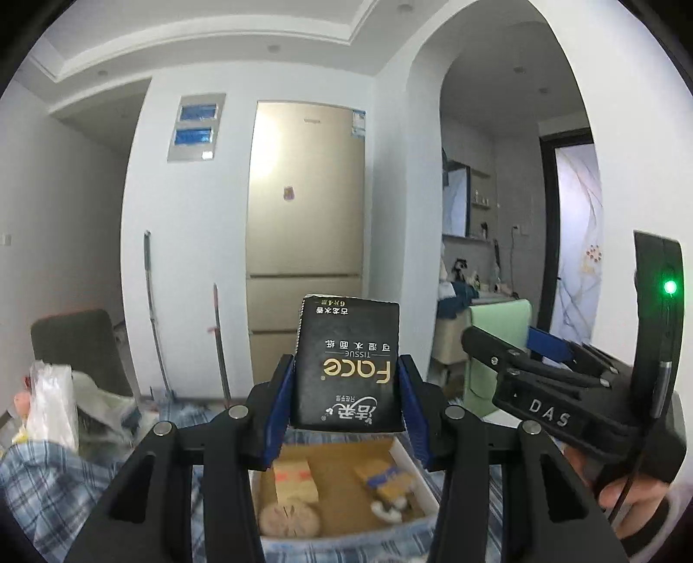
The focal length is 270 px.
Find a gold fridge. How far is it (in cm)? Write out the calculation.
Pixel: (303, 217)
Edge pixels: (245, 241), (363, 244)
Apparent span = sqrt((363 - 245)^2 + (244 - 241)^2) = 118 px
Real span ≈ 52.7 cm
Distance = focal length * real span / apparent span = 270 * 52.7 / 118 = 120.6 cm
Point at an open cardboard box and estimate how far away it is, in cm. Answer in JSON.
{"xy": [411, 467], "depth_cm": 34.3}
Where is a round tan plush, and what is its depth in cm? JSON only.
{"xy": [288, 518], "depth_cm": 25.1}
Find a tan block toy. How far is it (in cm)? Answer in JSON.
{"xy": [295, 479], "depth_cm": 31.0}
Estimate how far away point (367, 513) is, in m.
0.282
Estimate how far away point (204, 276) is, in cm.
148.0
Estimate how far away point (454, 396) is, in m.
1.908
